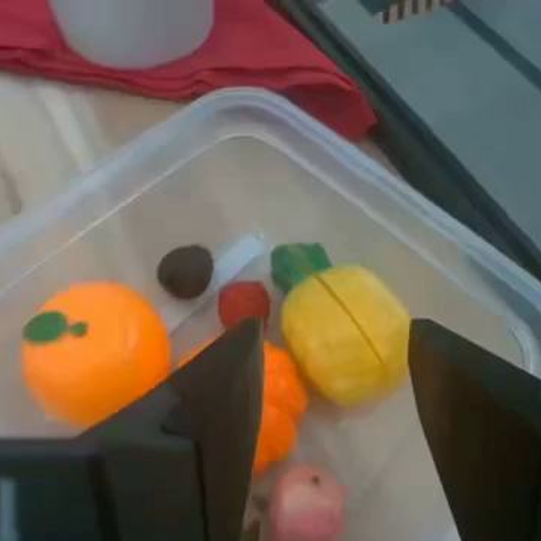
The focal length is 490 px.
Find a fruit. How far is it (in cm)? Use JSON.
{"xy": [94, 335], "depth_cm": 16.8}
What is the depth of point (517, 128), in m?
1.49
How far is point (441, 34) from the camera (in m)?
1.68
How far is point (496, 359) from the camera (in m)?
0.08
